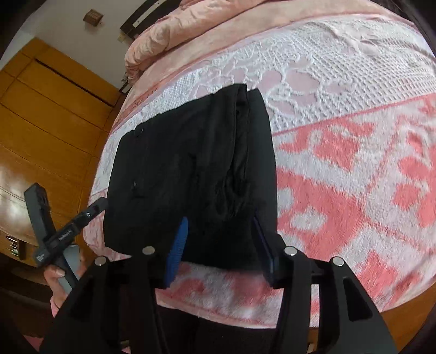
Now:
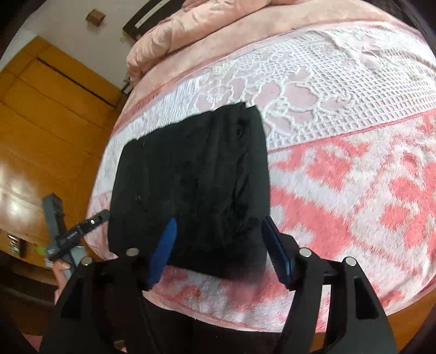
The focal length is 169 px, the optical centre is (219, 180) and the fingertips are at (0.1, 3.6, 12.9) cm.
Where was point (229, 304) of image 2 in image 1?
[236, 298]
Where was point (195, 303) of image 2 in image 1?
[198, 299]
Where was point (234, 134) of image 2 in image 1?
[233, 114]
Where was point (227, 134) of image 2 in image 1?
[226, 116]
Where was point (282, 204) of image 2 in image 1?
[290, 187]
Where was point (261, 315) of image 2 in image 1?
[273, 309]
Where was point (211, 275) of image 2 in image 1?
[215, 267]
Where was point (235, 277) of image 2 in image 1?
[241, 268]
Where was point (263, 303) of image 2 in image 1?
[276, 295]
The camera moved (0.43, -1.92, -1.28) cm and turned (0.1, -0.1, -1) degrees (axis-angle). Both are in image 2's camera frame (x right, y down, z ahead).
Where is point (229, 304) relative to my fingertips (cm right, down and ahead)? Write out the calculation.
Same point in image 1: (236, 298)
Lens distortion: too large to triangulate
Depth ≈ 15.3 cm
Right of the camera ≈ 1.2 cm
Down from the camera ≈ 14.1 cm
From the fingertips = (right, down, depth) - fingertips = (1.2, 14.1, 15.3) - (0.1, 3.6, 12.9) = (1.1, 10.5, 2.4) cm
Between the fingers? no
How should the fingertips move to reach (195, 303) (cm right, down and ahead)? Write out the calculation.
Same point in image 1: (198, 299)
Lens distortion: too large to triangulate
Depth ≈ 17.4 cm
Right of the camera ≈ -3.1 cm
Down from the camera ≈ 16.0 cm
From the fingertips = (right, down, depth) - fingertips = (-3.1, 16.0, 17.4) - (0.1, 3.6, 12.9) = (-3.2, 12.4, 4.5) cm
Between the fingers? no
